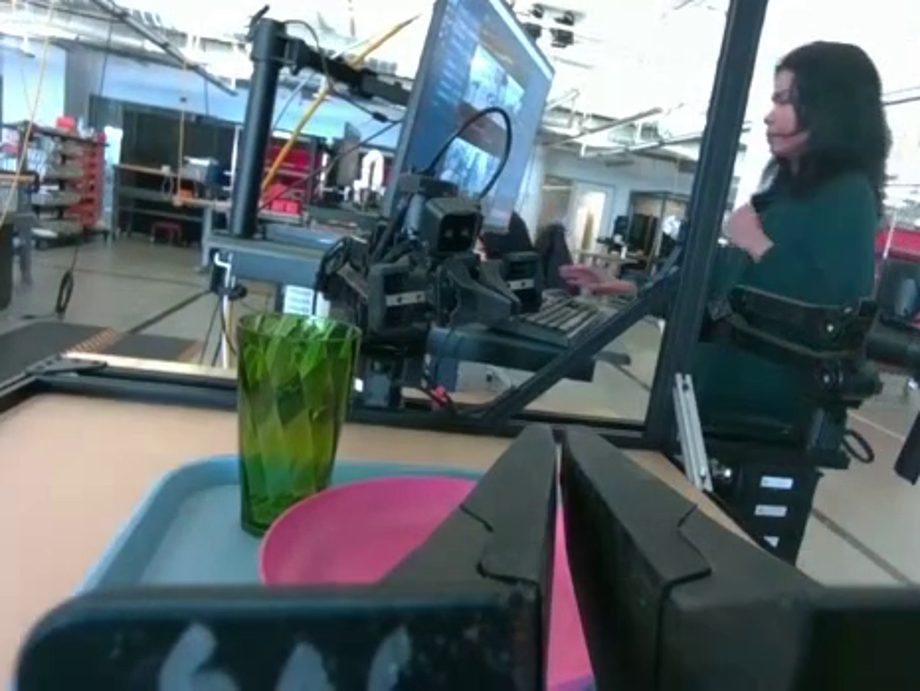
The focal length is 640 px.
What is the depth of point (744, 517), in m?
0.839
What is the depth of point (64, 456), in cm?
53.5
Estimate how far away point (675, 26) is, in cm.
472.2
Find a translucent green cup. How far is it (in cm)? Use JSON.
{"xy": [299, 351], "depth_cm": 45.3}
